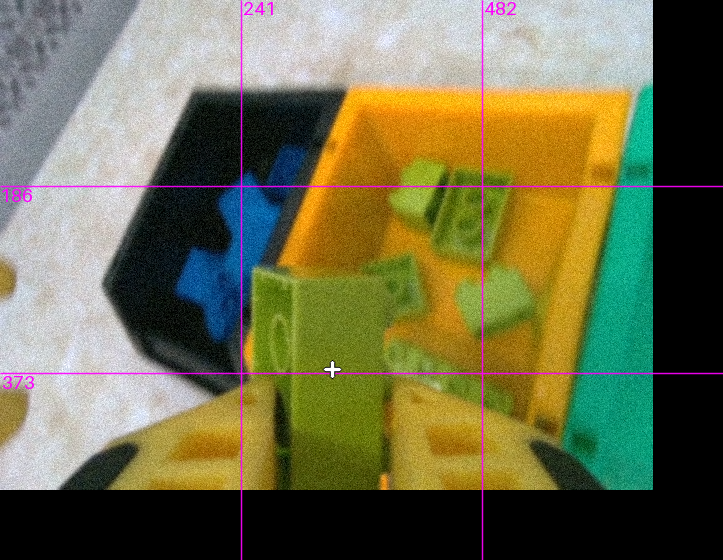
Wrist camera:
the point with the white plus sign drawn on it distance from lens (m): 0.077
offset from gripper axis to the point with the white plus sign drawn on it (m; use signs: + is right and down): [+0.000, -0.018]
